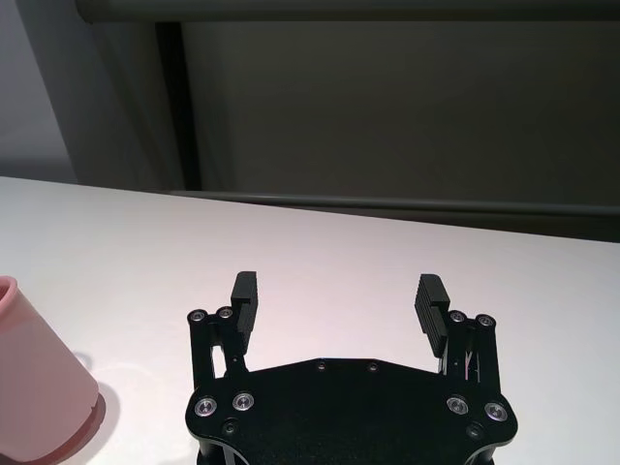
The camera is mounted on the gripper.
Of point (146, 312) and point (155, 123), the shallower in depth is point (146, 312).
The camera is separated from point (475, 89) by 81.4 cm.
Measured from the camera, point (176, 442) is 22.3 cm away.
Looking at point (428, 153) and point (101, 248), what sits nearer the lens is point (101, 248).
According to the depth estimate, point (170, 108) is 92.8 cm from the camera.
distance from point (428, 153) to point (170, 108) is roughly 63.3 cm
